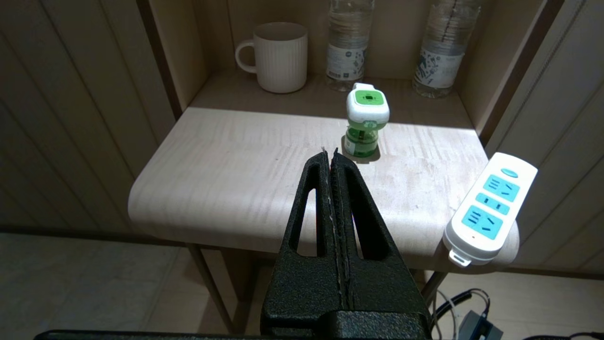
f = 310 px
Give me the width of the ribbed white mug at (290,55), please. Answer in cm. Roughly is fine. Don't use digits.
thirteen centimetres

Depth estimate for the ribbed white mug at (290,55), please. Answer in cm. Roughly is fine. Don't use digits.
fifty-one centimetres

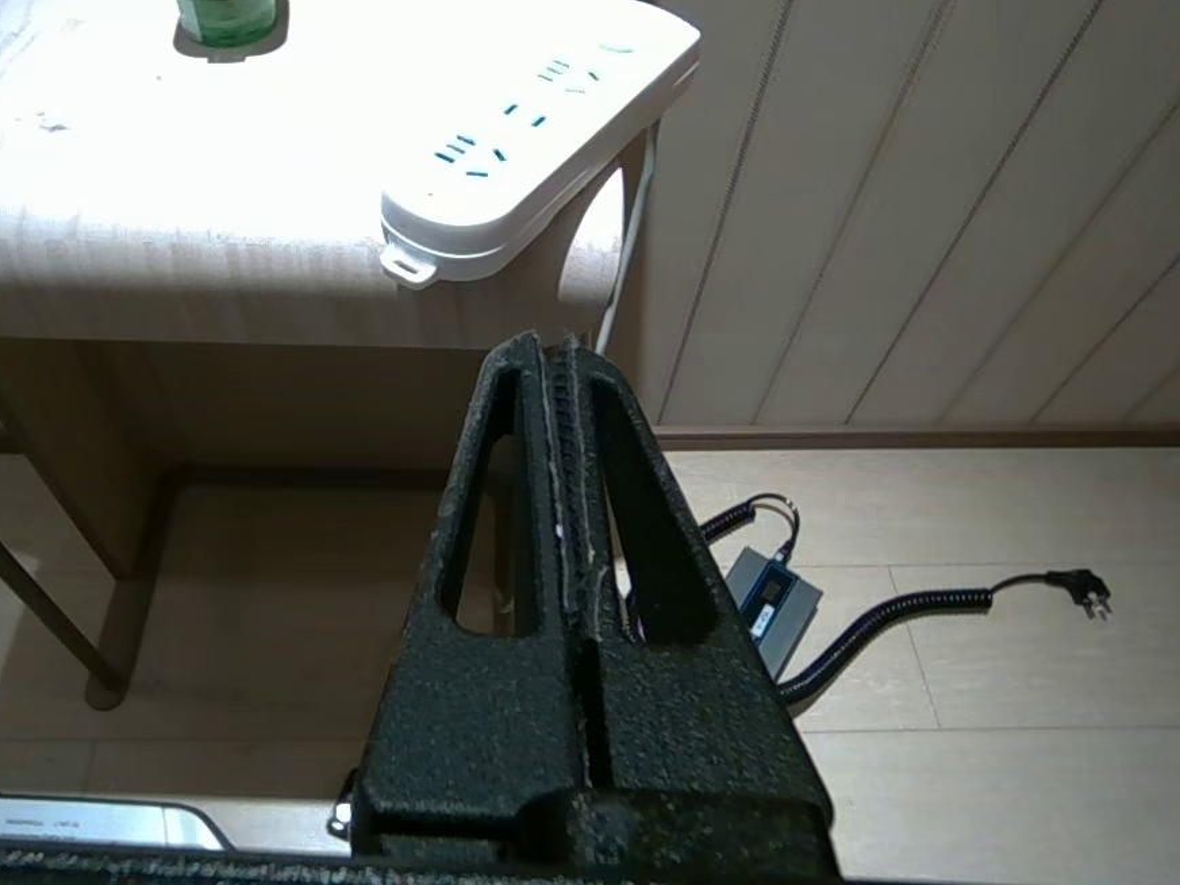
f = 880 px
Give me the width of the white adapter at (481,187), please. Answer in cm. Roughly is fine. Don't use digits.
five centimetres

Depth estimate for the white adapter at (481,187), please. Answer in cm. Roughly is fine. Don't use digits.
thirty centimetres

